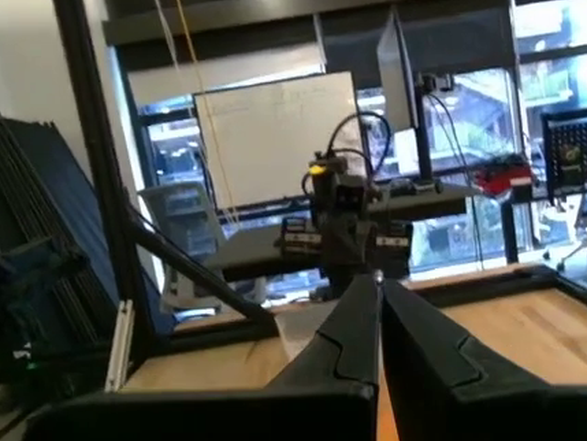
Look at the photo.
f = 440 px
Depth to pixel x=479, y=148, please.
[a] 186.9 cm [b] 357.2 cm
b
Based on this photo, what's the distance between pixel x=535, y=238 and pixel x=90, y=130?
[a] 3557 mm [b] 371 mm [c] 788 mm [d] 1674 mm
a
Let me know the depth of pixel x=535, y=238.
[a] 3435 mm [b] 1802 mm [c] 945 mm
a
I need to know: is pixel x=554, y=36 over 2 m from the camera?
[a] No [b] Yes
b
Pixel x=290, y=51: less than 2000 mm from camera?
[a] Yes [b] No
b
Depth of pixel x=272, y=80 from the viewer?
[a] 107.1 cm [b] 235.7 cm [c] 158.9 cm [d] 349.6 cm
d
